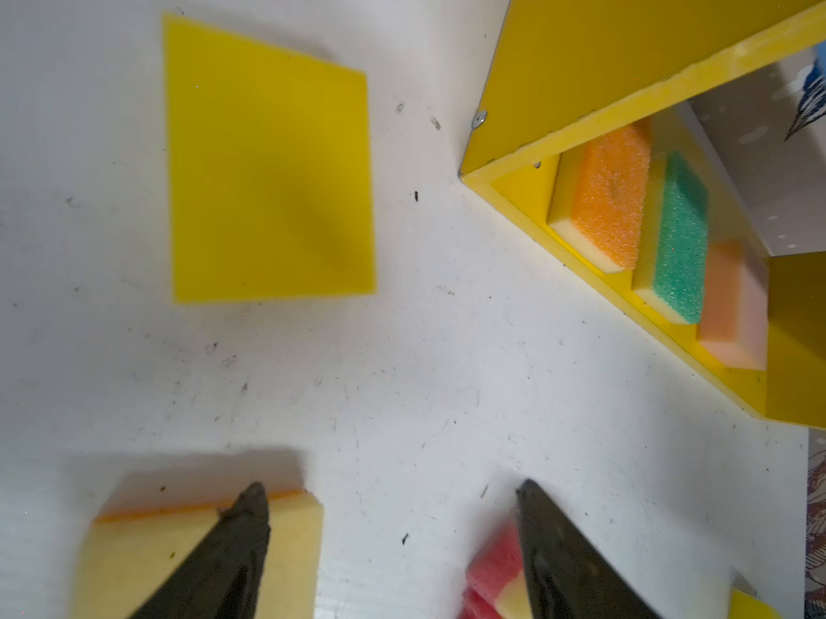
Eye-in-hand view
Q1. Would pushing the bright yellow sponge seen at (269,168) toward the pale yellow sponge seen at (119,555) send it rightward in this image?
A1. No

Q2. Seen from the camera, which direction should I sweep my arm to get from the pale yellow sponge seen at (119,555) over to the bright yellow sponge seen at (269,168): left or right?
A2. Right

